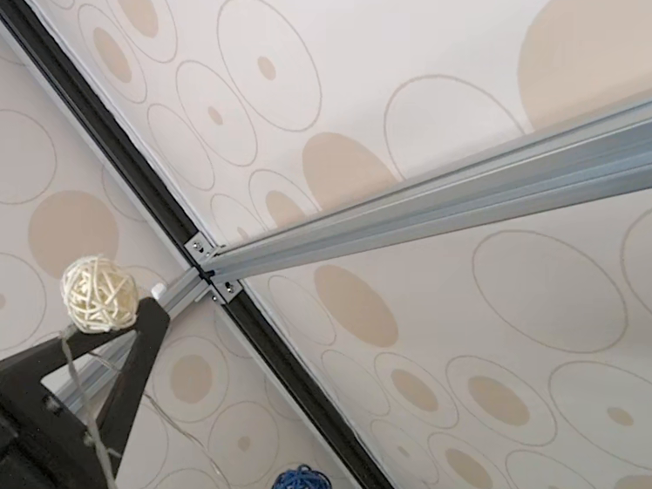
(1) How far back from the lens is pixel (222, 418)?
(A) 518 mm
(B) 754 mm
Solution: (B)
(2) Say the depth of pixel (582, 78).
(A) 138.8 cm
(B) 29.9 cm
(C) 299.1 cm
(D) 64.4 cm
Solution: (B)
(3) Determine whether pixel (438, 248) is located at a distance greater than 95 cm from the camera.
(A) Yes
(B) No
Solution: (B)
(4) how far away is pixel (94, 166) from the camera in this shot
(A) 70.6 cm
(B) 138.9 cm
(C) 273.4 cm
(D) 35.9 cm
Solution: (A)
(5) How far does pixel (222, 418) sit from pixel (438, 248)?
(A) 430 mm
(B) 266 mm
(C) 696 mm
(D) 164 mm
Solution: (A)
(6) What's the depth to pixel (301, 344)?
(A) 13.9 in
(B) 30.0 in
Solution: (B)
